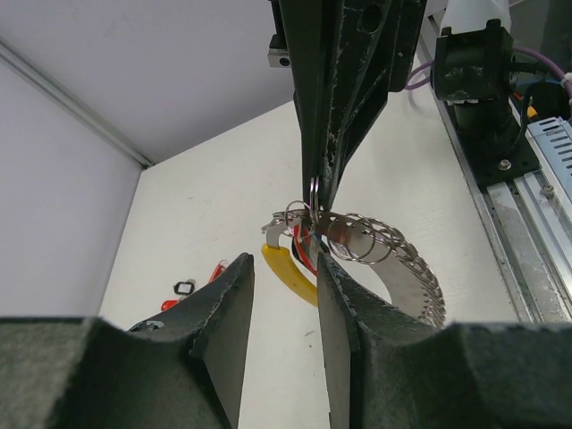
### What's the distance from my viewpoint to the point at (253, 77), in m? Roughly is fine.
~0.75 m.

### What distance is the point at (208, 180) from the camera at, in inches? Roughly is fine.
~29 in.

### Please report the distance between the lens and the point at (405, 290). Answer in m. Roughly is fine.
~0.19 m.

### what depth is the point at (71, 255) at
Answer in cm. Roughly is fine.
~71 cm.

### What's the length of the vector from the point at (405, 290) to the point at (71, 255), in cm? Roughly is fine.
~73 cm.

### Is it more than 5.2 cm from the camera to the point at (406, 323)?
Yes.

